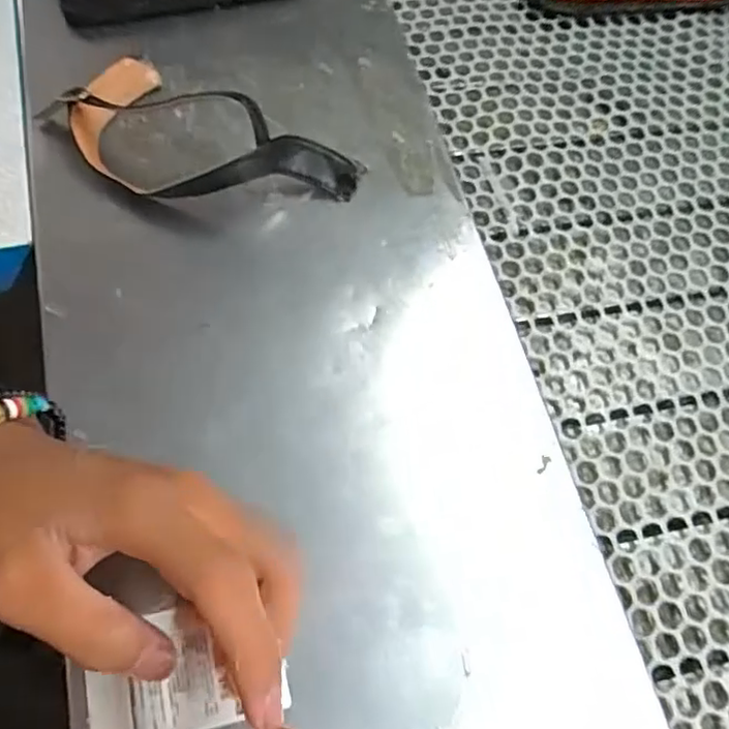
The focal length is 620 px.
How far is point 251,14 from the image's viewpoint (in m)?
0.435

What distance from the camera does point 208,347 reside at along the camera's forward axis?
0.323 m

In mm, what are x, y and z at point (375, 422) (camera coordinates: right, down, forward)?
(5, 29, 307)

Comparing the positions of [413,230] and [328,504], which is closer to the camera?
[328,504]

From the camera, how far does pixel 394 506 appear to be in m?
0.291

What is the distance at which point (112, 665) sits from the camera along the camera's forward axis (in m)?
0.194

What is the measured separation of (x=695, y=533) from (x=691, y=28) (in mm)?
407

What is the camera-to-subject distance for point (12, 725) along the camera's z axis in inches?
12.94

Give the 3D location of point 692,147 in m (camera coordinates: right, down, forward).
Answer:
(0.228, -0.150, 0.462)

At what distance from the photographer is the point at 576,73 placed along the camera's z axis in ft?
1.593

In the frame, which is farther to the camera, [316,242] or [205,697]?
[316,242]

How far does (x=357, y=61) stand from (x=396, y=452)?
0.881 ft

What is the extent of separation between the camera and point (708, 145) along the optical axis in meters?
0.464

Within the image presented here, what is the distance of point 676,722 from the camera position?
0.945 feet

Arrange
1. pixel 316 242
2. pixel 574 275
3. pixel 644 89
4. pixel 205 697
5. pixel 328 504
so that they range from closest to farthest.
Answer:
pixel 205 697 → pixel 328 504 → pixel 316 242 → pixel 574 275 → pixel 644 89

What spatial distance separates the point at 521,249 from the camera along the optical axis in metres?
0.402

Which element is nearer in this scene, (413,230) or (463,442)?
(463,442)

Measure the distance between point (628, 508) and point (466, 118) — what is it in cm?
28.2

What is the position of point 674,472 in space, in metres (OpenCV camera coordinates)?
(0.170, 0.060, 0.347)

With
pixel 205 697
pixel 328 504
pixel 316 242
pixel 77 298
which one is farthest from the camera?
pixel 316 242

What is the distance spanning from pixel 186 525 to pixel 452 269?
21.1 centimetres

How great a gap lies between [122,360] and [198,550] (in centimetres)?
15.9

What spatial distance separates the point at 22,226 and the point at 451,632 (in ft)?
1.004
